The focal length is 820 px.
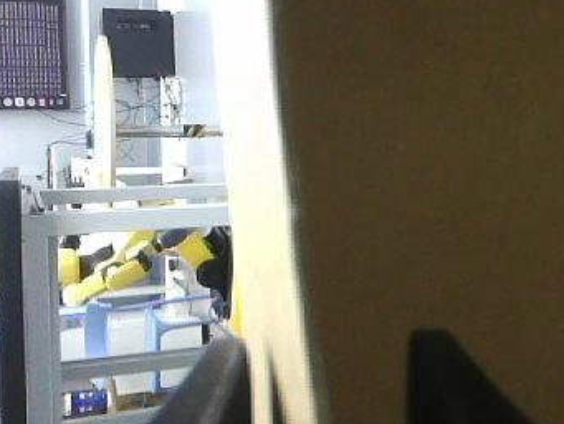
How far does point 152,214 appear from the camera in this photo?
5.820 ft

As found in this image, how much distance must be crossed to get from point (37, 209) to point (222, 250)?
2.063m

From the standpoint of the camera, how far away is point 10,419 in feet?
5.909

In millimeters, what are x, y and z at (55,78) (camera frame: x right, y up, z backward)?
(-1835, 1087, -6726)

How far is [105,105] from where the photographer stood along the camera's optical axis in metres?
3.563

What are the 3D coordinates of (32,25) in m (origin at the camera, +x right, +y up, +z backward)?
(-1.997, 1.499, -6.644)

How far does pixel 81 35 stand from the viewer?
6.746 meters

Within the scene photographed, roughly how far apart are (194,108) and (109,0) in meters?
1.276

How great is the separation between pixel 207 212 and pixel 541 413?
1.634m

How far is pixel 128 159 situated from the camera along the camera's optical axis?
6636mm

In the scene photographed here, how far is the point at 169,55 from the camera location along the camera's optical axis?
6866mm

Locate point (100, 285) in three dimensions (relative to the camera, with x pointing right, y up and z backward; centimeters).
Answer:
(-78.8, -31.8, -362.1)

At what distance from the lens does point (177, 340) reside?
538.4 cm

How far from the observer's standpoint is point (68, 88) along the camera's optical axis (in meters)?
6.758

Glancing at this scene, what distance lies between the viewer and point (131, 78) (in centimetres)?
678.5

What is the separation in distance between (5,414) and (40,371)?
4.25 inches
